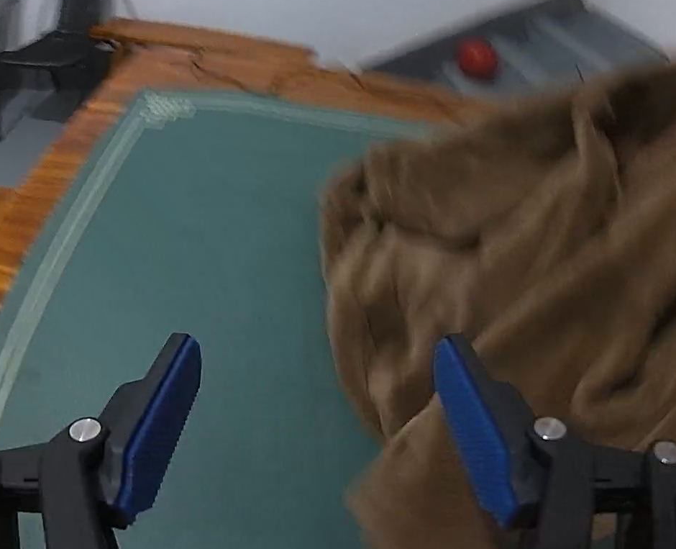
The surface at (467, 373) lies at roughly 99 mm from the camera.
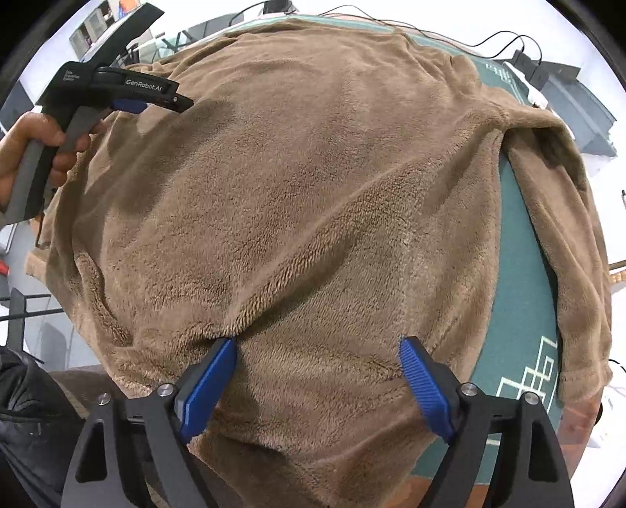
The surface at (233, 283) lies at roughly 110 mm from the camera.
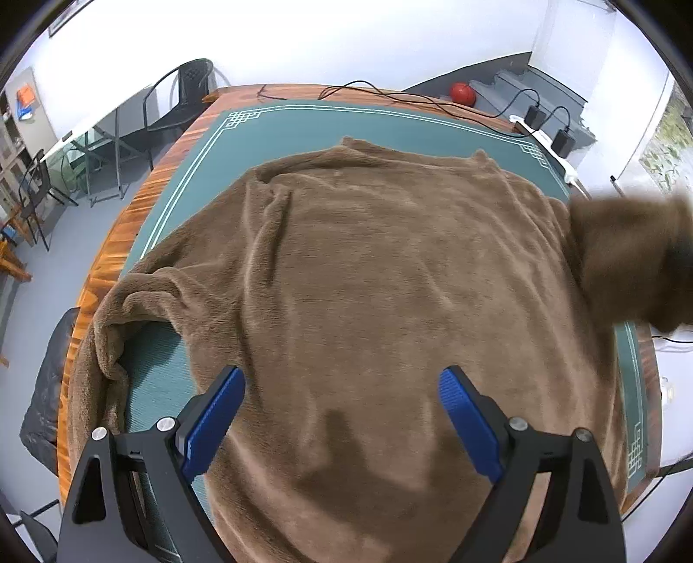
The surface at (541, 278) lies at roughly 242 mm from the camera.
